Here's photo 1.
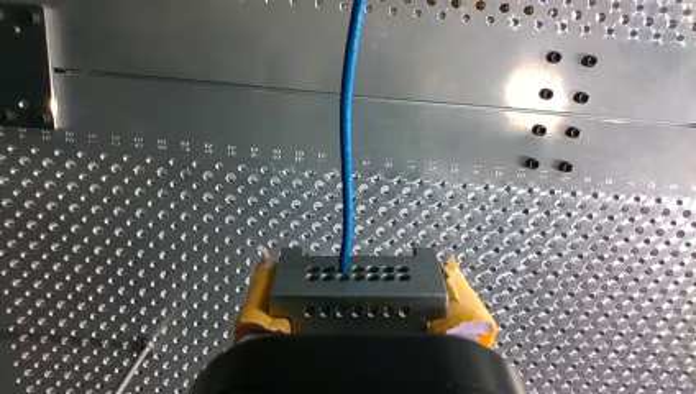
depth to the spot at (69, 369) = 0.50 metres
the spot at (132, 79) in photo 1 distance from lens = 0.42 metres
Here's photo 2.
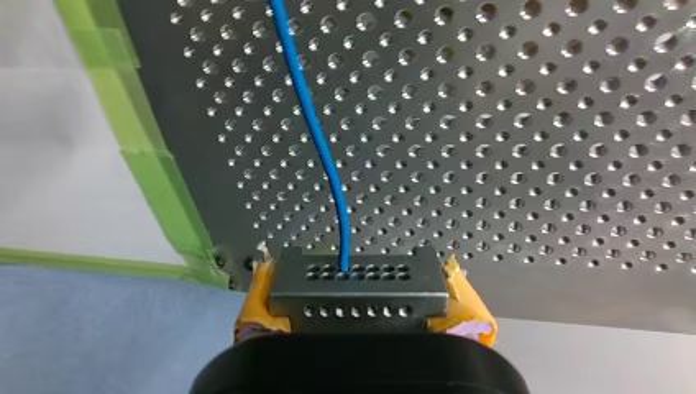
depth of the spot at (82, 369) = 0.58 metres
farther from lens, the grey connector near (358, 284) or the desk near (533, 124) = the desk
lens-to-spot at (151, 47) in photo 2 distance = 0.30 metres
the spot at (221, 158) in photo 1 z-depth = 0.44 metres
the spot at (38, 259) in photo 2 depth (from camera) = 0.52 metres
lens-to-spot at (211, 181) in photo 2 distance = 0.37 metres
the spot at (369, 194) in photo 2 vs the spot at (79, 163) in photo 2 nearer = the spot at (369, 194) in photo 2
